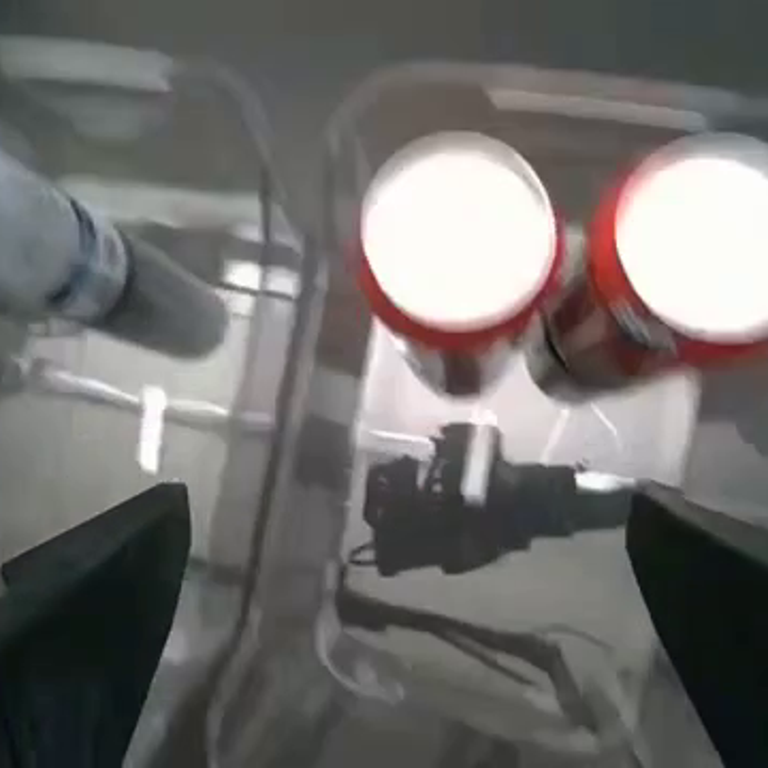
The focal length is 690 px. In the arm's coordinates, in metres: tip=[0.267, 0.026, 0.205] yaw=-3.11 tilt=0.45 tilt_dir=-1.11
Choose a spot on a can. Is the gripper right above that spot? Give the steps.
Can: pixel (696, 280)
Spot straight below the gripper: (459, 448)
Offset right in the picture: about 0.070 m
Offset up in the picture: about 0.052 m
Picture right, in the arm's axes = (cos(yaw), sin(yaw)) = (cos(-3.11), sin(-3.11)) = (-1.000, -0.032)
Picture up, in the arm's axes = (-sin(yaw), cos(yaw)) = (0.032, -1.000)
Move = offset right * picture right + offset up * picture up = 0.070 * (-1.000, -0.032) + 0.052 * (0.032, -1.000) = (-0.068, -0.054) m
Target = tip + move = (0.267, 0.026) + (-0.068, -0.054) = (0.199, -0.028) m
Length of the move = sqrt((-0.068)^2 + (-0.054)^2) = 0.087 m
Lined up (within 0.02 m)? 0.087 >= 0.02, so no
